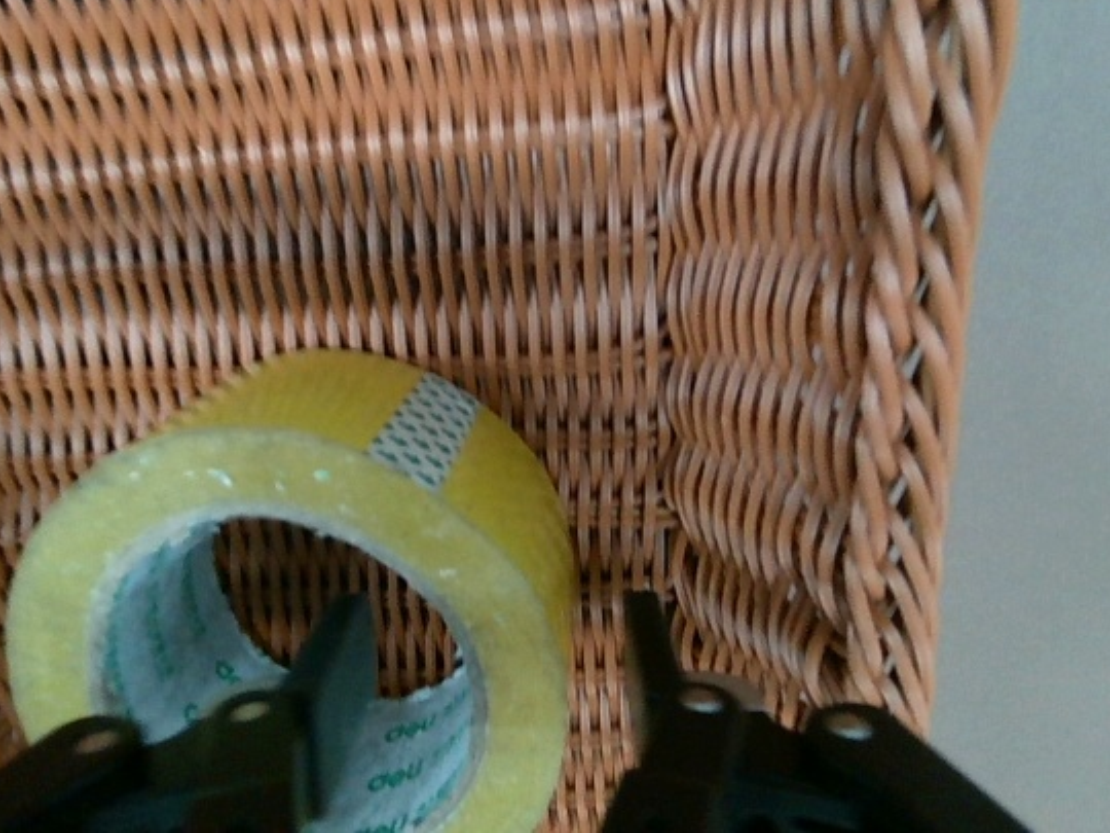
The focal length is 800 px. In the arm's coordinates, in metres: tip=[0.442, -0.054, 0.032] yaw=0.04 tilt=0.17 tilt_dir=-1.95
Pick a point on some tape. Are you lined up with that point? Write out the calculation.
Tape: pixel (358, 447)
Spot straight below the gripper: (495, 632)
Offset right in the image ≈ -0.020 m
Offset up in the image ≈ 0.047 m
Image right, in the arm's axes = (cos(yaw), sin(yaw)) = (cos(0.04), sin(0.04)) = (0.999, 0.040)
Image up, in the arm's axes = (-sin(yaw), cos(yaw)) = (-0.040, 0.999)
Move = offset right × image right + offset up × image up = -0.020 × (0.999, 0.040) + 0.047 × (-0.040, 0.999) = (-0.022, 0.046) m
Target = tip + move = (0.442, -0.054) + (-0.022, 0.046) = (0.420, -0.008) m
Length of the move = √((-0.022)² + 0.046²) = 0.051 m
Lined up (within 0.02 m)? 0.051 ≥ 0.02, so no
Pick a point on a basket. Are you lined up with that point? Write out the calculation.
Basket: pixel (605, 134)
Spot straight below the gripper: (495, 632)
Offset right in the image ≈ 0.022 m
Offset up in the image ≈ 0.098 m
Image right, in the arm's axes = (cos(yaw), sin(yaw)) = (cos(0.04), sin(0.04)) = (0.999, 0.040)
Image up, in the arm's axes = (-sin(yaw), cos(yaw)) = (-0.040, 0.999)
Move = offset right × image right + offset up × image up = 0.022 × (0.999, 0.040) + 0.098 × (-0.040, 0.999) = (0.018, 0.099) m
Target = tip + move = (0.442, -0.054) + (0.018, 0.099) = (0.460, 0.045) m
Length of the move = √(0.018² + 0.099²) = 0.101 m
Lined up (within 0.02 m)? 0.101 ≥ 0.02, so no
